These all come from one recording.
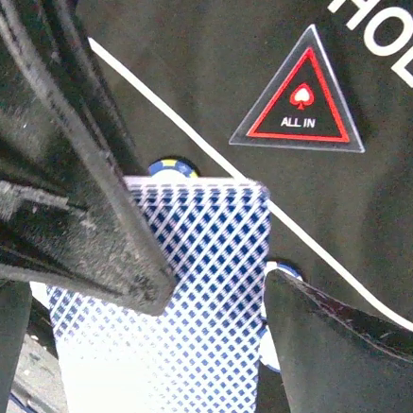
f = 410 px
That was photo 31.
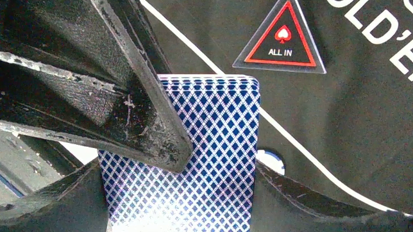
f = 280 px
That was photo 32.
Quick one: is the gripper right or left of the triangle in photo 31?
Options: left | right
left
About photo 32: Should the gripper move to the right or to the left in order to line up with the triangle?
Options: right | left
right
